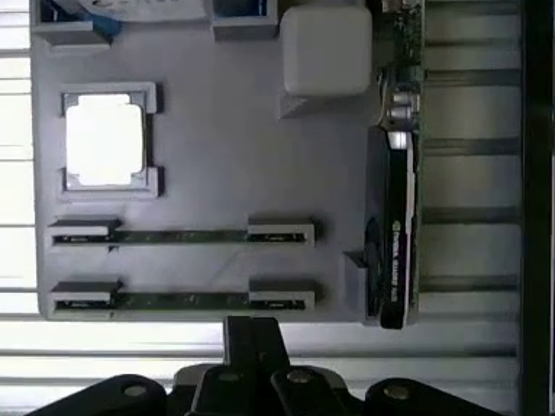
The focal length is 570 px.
**So how far is point (178, 44) from the grey holder at (209, 181)?**
3.2in.

**So how far is the square silver processor chip at (103, 141) from the pale rounded block at (328, 51)?**
6.5in.

**So how far is the ram at (181, 300) from the wide green circuit card at (397, 181)?**
5.6in.

